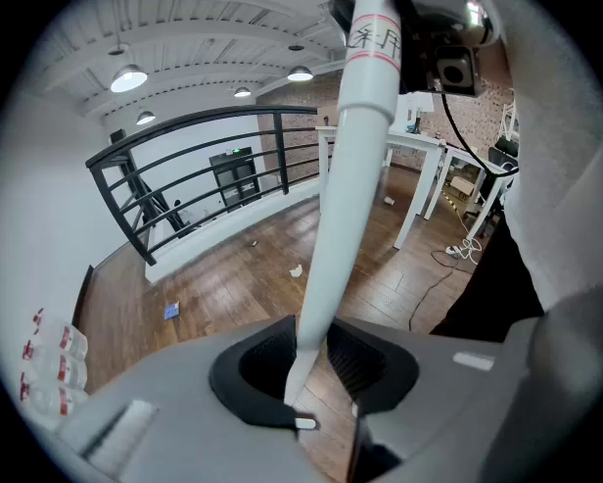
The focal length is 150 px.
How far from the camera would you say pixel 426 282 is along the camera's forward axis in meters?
0.744

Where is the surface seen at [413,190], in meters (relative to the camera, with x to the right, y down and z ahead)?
(1.731, -0.812, 1.894)

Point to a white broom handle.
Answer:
(340, 201)

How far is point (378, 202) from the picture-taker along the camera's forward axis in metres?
1.578

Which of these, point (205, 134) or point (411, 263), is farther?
point (205, 134)

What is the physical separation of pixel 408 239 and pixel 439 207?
1125 mm

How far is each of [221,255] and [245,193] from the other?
5.859 metres

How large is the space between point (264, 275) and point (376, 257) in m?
0.758

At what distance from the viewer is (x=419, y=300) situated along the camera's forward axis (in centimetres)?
66.5

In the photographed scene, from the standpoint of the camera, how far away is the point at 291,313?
2.294ft

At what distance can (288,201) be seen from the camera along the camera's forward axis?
1.599 m

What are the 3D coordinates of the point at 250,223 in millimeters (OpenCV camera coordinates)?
(-488, -169, 1364)

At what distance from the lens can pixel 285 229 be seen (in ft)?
4.135

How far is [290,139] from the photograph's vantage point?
466.2cm

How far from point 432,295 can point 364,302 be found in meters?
0.449

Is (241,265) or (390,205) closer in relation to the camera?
(241,265)

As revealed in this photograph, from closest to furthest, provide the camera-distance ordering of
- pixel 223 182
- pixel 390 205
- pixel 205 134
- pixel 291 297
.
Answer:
1. pixel 291 297
2. pixel 390 205
3. pixel 205 134
4. pixel 223 182

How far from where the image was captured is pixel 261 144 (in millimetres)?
5758
